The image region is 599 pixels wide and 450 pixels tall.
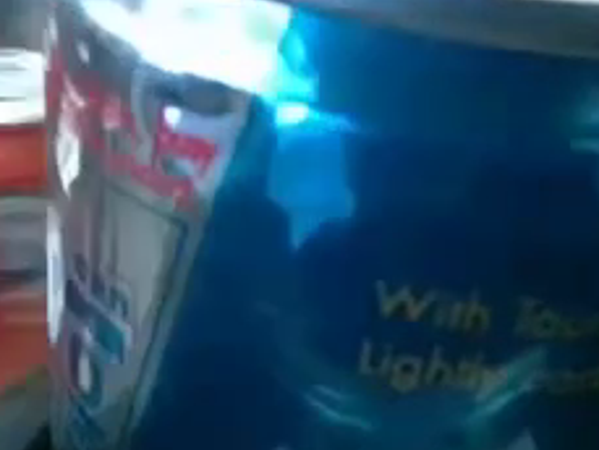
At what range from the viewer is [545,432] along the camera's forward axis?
0.06 meters

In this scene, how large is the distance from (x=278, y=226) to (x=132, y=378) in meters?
0.02

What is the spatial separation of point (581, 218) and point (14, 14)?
0.30m

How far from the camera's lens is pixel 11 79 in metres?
0.27

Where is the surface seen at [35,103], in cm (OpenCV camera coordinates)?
(-8.3, -3.8, 25.8)

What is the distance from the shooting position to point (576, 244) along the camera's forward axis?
5.5cm

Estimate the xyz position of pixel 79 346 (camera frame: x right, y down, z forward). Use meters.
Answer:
(-0.018, 0.010, 0.068)

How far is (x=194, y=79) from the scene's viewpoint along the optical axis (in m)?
0.05

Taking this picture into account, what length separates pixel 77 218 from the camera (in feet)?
0.21

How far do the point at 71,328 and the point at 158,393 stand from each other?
0.01 m

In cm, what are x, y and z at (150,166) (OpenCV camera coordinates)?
(-1.0, -0.4, 5.8)

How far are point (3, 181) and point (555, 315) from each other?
222 millimetres

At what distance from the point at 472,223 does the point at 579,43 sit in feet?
0.04

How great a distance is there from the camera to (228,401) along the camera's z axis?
6.1cm

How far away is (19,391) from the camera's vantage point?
0.09 m

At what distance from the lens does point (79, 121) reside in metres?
0.06

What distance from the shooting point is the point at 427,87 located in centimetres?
5.1
